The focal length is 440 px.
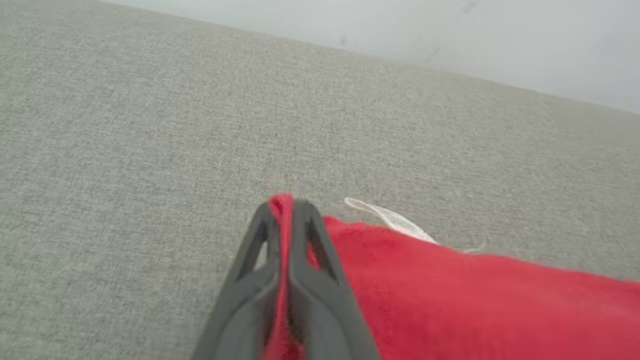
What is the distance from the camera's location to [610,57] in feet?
1.670

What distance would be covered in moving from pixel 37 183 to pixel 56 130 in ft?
0.106

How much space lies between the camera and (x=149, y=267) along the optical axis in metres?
0.144

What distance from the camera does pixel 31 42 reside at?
0.222 metres

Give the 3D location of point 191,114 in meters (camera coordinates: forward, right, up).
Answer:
(0.206, -0.062, 0.032)

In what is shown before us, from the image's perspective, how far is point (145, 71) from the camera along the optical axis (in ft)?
0.737

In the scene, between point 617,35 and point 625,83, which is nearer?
point 617,35

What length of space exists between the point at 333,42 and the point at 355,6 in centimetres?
4.4

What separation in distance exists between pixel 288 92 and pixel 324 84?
0.028 m

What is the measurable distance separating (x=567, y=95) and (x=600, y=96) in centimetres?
4.0

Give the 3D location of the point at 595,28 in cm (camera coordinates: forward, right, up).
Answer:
(48.5, 29.2, 16.2)

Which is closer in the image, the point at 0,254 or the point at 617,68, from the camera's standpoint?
the point at 0,254

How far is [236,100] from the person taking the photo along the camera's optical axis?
224mm

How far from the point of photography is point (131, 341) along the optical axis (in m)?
0.127

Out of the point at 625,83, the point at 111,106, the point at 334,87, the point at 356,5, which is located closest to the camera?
the point at 111,106

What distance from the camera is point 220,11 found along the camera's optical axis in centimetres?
44.4

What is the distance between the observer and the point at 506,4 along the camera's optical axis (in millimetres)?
462

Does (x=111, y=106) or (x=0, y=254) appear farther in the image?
(x=111, y=106)

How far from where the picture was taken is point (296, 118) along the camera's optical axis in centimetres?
22.4

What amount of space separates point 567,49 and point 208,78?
1.431ft

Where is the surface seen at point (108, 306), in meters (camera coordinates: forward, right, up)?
(0.132, -0.066, -0.040)

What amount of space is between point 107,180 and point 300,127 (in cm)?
9.5

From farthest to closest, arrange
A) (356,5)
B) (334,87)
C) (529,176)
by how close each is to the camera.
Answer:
1. (356,5)
2. (334,87)
3. (529,176)
